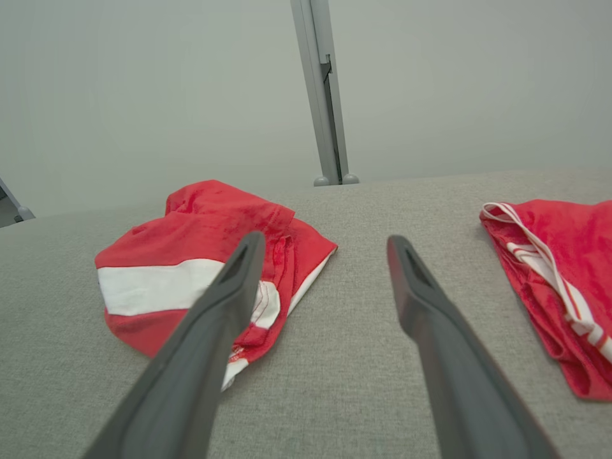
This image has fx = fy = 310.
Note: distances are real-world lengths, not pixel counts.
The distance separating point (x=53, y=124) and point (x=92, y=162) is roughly 12.1 centimetres.
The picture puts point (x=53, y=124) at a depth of 81.4 centimetres.
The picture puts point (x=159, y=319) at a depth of 21.0 centimetres.
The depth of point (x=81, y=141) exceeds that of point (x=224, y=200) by 56.2 centimetres.
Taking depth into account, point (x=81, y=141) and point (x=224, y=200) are 78.4 centimetres apart.
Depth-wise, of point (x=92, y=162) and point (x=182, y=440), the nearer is point (x=182, y=440).
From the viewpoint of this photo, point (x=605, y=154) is 57.8 centimetres away.
